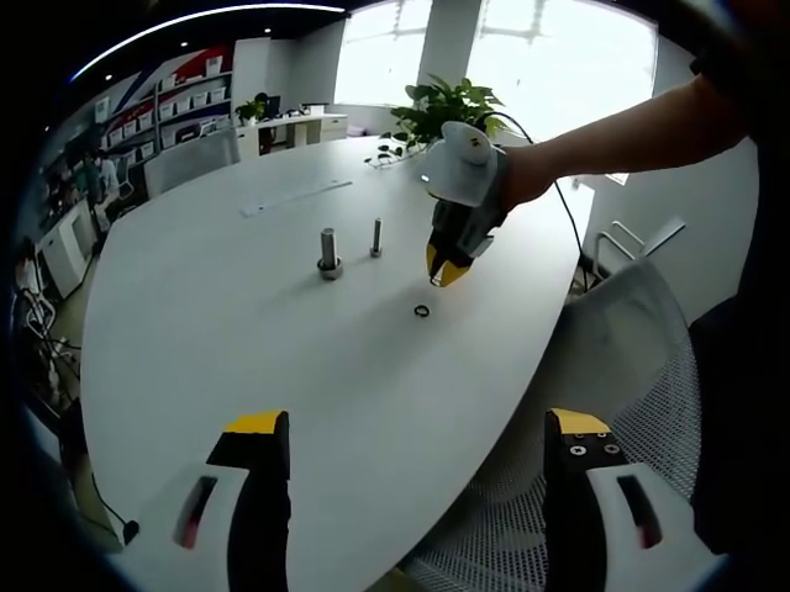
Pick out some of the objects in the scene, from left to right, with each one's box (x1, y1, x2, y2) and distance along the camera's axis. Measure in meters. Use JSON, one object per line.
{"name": "white desk", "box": [81, 138, 578, 592], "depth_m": 0.324}
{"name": "green potted plant", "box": [235, 100, 265, 126], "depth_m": 1.950}
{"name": "white desk", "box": [236, 113, 347, 160], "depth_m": 2.538}
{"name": "white cabinet", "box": [236, 127, 259, 162], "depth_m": 1.773}
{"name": "large metal bolt", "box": [317, 228, 342, 280], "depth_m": 0.328}
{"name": "white cabinet", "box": [321, 117, 348, 142], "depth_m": 2.635}
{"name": "green potted plant", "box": [365, 75, 507, 166], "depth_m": 0.696}

